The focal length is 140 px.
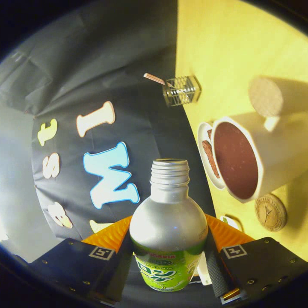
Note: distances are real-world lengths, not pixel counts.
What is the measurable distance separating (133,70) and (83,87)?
1.242ft

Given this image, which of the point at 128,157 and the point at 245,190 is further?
the point at 128,157

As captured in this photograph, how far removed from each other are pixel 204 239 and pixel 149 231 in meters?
0.046

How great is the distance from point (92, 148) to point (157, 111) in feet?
1.444

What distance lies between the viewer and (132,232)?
0.095 metres

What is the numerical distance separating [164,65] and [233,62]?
26.46 inches

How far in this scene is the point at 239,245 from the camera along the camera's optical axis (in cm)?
5.9

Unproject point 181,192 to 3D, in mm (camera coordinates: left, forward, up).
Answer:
(-20, 97, -32)

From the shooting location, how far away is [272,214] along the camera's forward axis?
14.3 cm

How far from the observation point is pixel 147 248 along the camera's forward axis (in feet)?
0.270

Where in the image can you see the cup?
[268, 154]

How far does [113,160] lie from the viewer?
0.717 meters

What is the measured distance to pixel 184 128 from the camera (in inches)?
26.50

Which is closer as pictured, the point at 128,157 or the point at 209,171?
the point at 209,171

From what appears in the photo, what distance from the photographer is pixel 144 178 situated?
66.7cm

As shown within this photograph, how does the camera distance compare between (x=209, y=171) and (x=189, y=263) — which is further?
(x=209, y=171)

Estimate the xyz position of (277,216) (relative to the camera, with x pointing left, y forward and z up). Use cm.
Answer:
(-18.3, 12.9, -10.8)

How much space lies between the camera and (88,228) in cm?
69.0

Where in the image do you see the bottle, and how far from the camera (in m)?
(168, 222), 0.086 m
